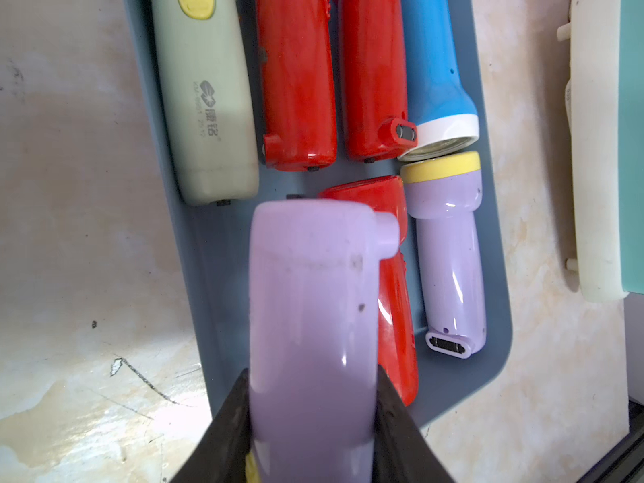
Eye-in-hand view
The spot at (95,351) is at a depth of 0.12 metres.
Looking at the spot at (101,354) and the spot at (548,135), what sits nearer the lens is the spot at (101,354).
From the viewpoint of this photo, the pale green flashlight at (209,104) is 0.10 metres away.
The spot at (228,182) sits 0.11 metres from the camera.
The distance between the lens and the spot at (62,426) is 0.11 metres.
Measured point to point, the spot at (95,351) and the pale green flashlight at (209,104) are 0.11 metres apart.
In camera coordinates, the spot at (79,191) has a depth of 0.11 metres.
